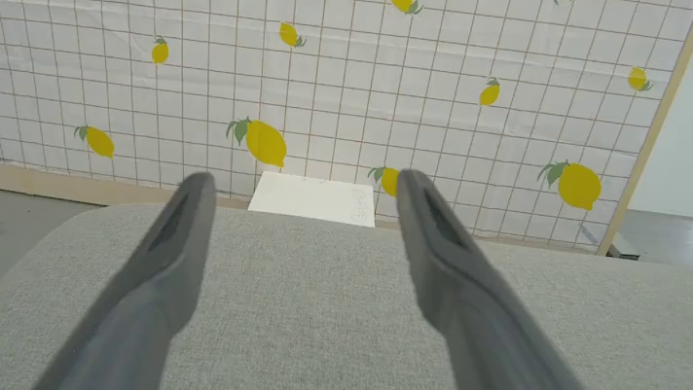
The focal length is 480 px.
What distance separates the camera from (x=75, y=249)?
0.358m

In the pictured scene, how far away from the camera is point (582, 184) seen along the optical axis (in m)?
0.942

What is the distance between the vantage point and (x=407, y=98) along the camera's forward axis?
2.843ft

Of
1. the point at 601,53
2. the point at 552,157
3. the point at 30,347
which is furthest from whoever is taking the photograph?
the point at 552,157

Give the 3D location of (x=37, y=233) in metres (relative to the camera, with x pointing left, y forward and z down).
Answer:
(0.627, 0.910, 0.082)

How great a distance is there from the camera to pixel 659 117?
2.861 ft

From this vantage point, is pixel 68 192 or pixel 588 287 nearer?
pixel 588 287

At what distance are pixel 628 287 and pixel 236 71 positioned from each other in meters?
0.678

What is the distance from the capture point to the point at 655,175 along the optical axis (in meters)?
1.131

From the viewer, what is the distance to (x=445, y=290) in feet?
0.355

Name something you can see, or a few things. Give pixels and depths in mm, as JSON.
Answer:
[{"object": "white box", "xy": [311, 200], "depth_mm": 875}, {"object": "lemon-print grid wall", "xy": [326, 62], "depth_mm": 835}]

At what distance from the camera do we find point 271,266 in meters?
0.366

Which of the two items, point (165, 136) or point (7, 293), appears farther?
point (165, 136)

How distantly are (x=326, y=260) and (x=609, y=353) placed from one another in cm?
19.3

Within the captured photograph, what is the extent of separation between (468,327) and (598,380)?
0.248 m

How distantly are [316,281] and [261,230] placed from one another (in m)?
0.082

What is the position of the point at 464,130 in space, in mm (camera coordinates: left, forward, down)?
(-211, 895, -119)

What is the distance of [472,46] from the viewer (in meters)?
0.821
